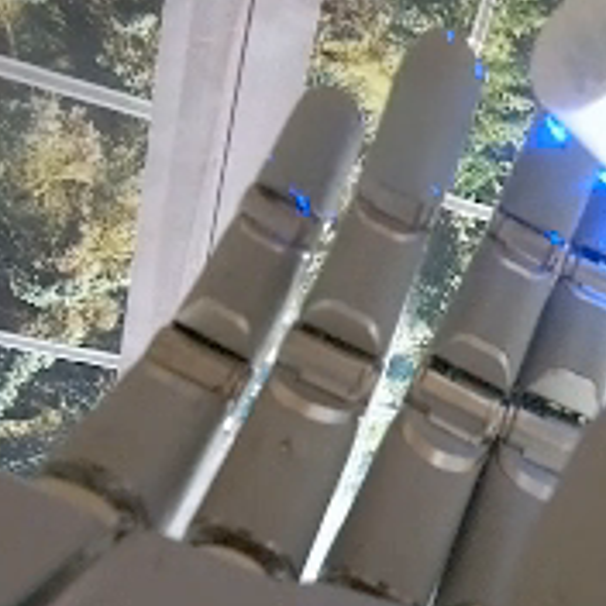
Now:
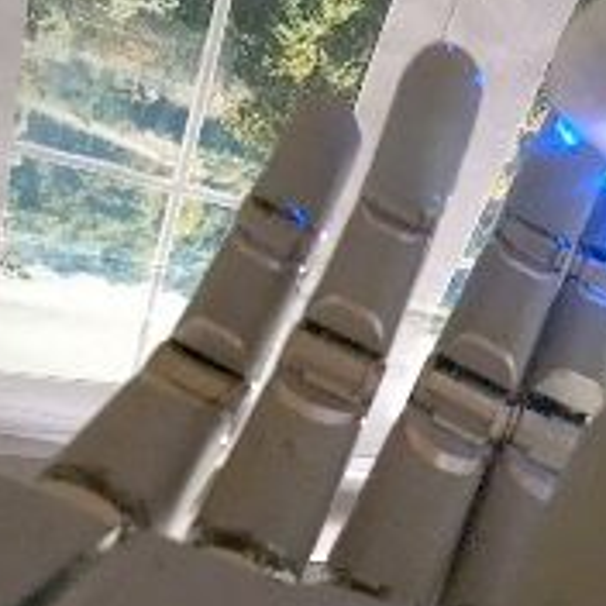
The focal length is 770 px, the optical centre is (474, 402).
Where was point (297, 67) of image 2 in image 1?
hidden
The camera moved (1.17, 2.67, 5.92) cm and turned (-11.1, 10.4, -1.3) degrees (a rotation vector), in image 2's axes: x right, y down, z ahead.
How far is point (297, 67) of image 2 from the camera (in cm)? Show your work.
Same point in image 1: hidden, so can't triangulate
Depth: about 58.3 cm
